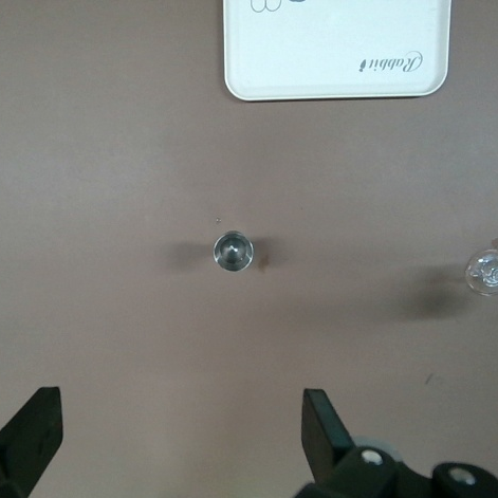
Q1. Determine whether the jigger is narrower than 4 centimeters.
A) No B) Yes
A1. A

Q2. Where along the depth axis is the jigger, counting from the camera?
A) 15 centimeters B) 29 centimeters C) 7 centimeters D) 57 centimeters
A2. D

